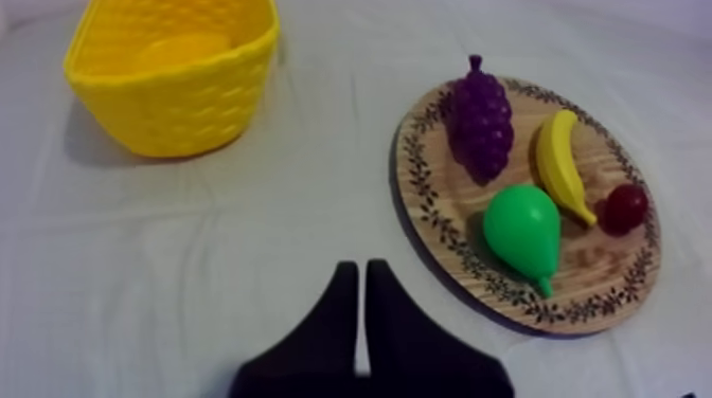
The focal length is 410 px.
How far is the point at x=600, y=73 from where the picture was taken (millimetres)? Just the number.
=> 573
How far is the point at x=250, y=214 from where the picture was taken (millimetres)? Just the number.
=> 353
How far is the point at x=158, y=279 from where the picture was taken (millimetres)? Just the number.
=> 305
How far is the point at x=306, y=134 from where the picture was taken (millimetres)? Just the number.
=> 413
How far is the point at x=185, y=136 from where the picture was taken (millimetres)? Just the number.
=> 337
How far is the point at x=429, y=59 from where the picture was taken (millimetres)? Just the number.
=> 512
